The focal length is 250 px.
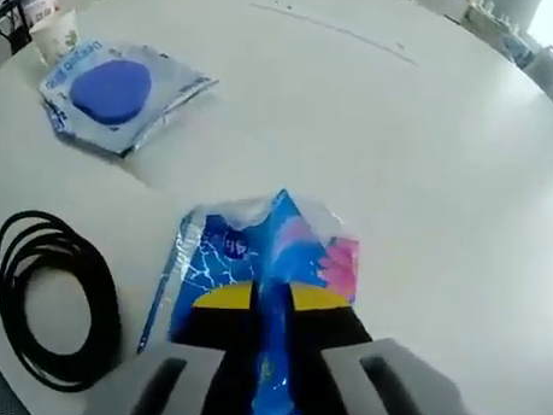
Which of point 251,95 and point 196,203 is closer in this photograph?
point 196,203

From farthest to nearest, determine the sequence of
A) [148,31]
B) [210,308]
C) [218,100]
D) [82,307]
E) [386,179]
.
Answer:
[148,31]
[218,100]
[386,179]
[82,307]
[210,308]

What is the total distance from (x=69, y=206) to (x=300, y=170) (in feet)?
0.587

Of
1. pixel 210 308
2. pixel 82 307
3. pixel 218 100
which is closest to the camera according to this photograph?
pixel 210 308

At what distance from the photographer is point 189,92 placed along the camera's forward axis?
185 millimetres

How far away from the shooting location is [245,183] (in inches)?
6.77

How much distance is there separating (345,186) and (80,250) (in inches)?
7.47

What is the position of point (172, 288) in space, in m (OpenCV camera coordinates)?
(-0.058, 0.048, 0.133)

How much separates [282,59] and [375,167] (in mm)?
161

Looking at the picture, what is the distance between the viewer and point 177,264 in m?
0.137

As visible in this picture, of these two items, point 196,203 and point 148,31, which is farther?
point 148,31

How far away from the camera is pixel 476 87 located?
0.982ft

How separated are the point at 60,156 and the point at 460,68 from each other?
1.957ft

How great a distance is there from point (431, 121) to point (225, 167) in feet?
0.734

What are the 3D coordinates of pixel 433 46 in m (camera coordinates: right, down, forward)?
(0.309, -0.297, 0.349)

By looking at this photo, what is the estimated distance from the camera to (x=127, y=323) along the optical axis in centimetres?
11.9

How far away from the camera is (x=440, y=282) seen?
15.0cm

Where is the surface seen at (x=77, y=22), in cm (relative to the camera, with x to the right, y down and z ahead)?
(-42.5, -37.0, 30.0)

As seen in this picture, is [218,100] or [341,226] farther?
[218,100]

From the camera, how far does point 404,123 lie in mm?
221

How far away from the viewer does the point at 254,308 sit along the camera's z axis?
9.5cm

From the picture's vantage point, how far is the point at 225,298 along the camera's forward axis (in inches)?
3.69

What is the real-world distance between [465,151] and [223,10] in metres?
0.403
